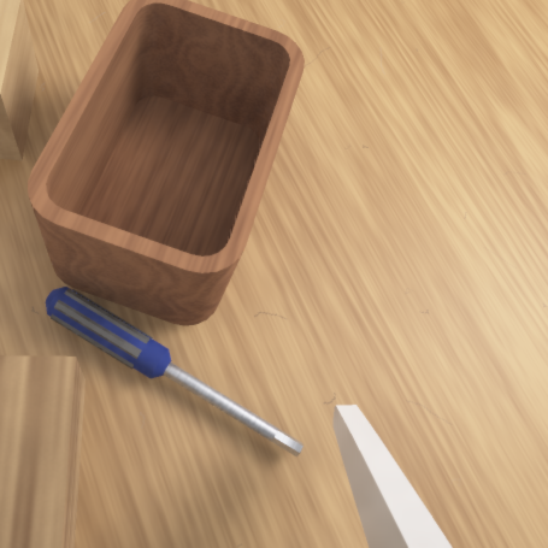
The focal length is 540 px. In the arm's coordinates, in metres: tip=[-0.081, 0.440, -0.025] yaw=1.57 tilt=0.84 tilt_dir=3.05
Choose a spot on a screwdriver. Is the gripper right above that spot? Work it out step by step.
Screwdriver: at (148, 357)
Spot straight below the gripper: (155, 426)
Gap right in the image ≈ -0.003 m
Gap up in the image ≈ 0.021 m
Image right, in the arm's axes = (cos(yaw), sin(yaw)) = (cos(1.57), sin(1.57)) = (0.001, 1.000)
Image up, in the arm's axes = (-sin(yaw), cos(yaw)) = (-1.000, 0.001)
Move = gap right × image right + gap up × image up = -0.003 × (0.001, 1.000) + 0.021 × (-1.000, 0.001) = (-0.021, -0.003) m
New position = tip + move = (-0.081, 0.440) + (-0.021, -0.003) = (-0.102, 0.437) m
Distance to move = √((-0.021)² + (-0.003)²) = 0.021 m
Lined up (within 0.02 m)? 0.021 ≥ 0.02, so no
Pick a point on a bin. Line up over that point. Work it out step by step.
Bin: at (165, 157)
Spot straight below the gripper: (155, 426)
Gap right in the image ≈ 0.004 m
Gap up in the image ≈ 0.108 m
Image right, in the arm's axes = (cos(yaw), sin(yaw)) = (cos(1.57), sin(1.57)) = (0.001, 1.000)
Image up, in the arm's axes = (-sin(yaw), cos(yaw)) = (-1.000, 0.001)
Move = gap right × image right + gap up × image up = 0.004 × (0.001, 1.000) + 0.108 × (-1.000, 0.001) = (-0.108, 0.004) m
New position = tip + move = (-0.081, 0.440) + (-0.108, 0.004) = (-0.189, 0.444) m
Distance to move = √((-0.108)² + 0.004²) = 0.108 m
Lined up before the move (within 0.02 m)? 0.108 ≥ 0.02, so no
